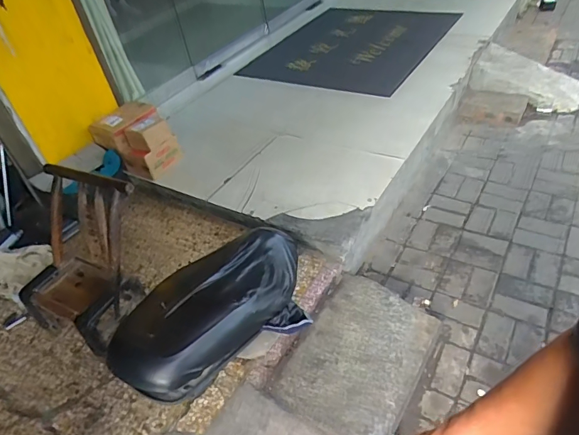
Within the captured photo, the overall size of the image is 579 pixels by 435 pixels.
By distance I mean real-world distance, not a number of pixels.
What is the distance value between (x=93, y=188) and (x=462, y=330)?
1.49 m

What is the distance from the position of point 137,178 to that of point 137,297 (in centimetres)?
91.3

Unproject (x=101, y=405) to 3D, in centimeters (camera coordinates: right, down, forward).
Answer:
(-62.6, 62.4, 140.1)

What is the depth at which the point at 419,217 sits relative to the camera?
227.4cm

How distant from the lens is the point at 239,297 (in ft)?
3.91

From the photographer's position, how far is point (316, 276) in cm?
173.8

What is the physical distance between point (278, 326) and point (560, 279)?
136.7cm

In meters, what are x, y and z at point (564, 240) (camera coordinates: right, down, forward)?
(1.335, 0.111, 2.041)

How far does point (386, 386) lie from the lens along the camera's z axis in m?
1.38

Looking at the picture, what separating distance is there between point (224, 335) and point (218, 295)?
116mm

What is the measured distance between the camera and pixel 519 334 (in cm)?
163.6

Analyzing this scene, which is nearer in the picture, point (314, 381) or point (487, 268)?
point (314, 381)

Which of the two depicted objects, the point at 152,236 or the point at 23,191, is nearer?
the point at 152,236

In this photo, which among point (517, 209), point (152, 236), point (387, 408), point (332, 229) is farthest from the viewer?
point (517, 209)

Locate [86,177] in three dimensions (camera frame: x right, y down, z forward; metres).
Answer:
(-0.686, -0.135, 1.426)

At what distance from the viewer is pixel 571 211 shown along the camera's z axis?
223.9 centimetres

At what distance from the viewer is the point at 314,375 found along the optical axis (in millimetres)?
1431

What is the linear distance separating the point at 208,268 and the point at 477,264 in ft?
4.21

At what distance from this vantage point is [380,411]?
1324mm

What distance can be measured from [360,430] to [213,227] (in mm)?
1116

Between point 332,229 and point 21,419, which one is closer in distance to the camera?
point 21,419

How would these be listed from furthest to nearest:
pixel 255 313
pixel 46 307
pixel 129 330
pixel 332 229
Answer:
pixel 332 229
pixel 46 307
pixel 255 313
pixel 129 330

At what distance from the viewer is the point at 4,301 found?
1.79 m
